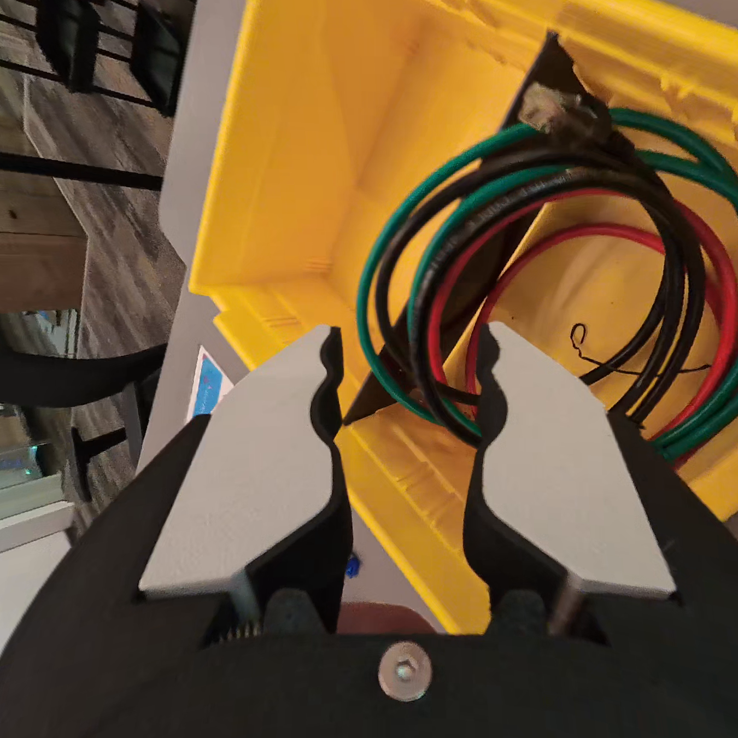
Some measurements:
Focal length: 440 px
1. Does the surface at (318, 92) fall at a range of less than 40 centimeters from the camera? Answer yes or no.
Yes
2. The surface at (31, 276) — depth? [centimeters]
287.0 centimeters
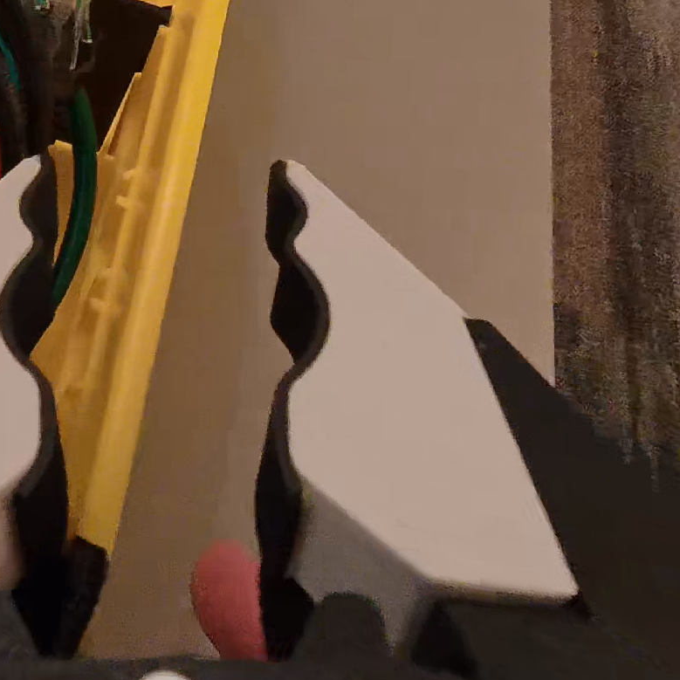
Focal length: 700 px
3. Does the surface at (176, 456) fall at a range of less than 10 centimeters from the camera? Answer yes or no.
No
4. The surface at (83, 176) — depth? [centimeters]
15.2 centimeters
